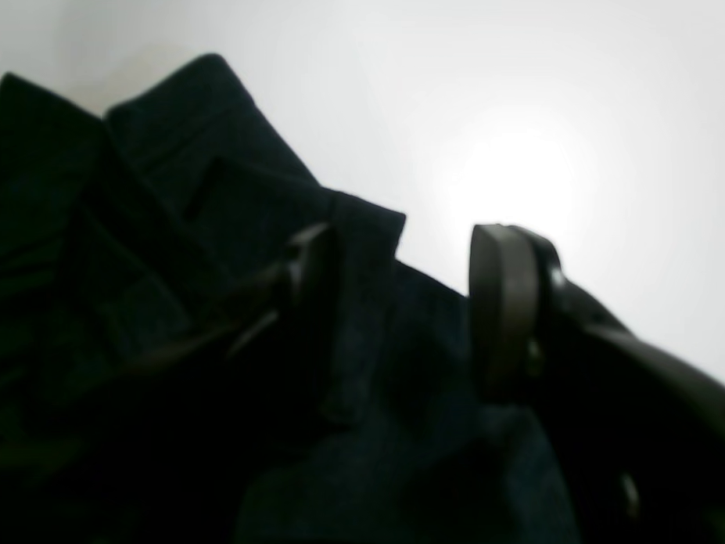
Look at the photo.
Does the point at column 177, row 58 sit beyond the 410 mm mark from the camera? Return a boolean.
false
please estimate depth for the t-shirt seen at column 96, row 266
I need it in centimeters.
approx. 14.6 cm
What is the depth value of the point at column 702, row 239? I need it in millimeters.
approx. 148 mm
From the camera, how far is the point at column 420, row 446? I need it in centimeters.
approx. 13.5 cm
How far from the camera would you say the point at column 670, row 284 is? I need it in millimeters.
approx. 144 mm
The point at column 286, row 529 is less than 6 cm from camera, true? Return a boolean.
false
